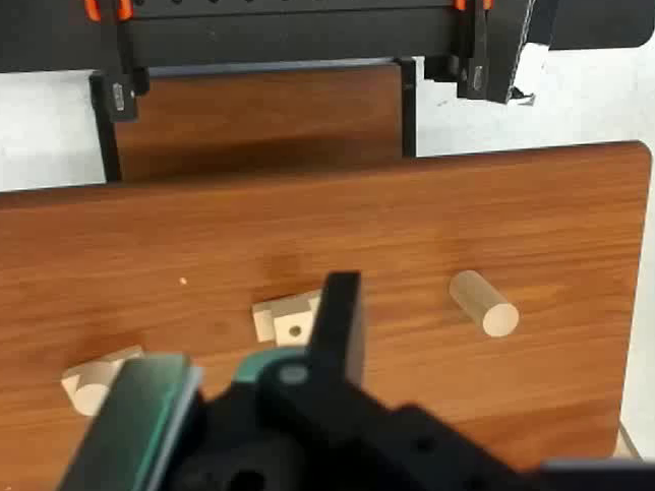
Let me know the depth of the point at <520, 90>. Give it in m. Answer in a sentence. The range from the camera to the point at <520, 90> is 0.579 meters.
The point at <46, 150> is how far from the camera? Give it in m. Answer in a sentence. From the lens, the point at <46, 150> is about 1.309 meters away.
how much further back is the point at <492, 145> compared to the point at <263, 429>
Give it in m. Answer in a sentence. Seen from the camera, the point at <492, 145> lies further off than the point at <263, 429> by about 1.314 meters.
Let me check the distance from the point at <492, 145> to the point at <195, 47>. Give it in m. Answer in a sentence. The segment joining the point at <492, 145> and the point at <195, 47> has a length of 0.988 meters.
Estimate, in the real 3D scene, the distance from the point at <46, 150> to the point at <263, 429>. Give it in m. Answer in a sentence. distance from the point at <46, 150> to the point at <263, 429> is roughly 1.288 meters
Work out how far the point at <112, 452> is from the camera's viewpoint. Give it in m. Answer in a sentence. Relative to the camera, the point at <112, 452> sits at a depth of 0.102 meters.
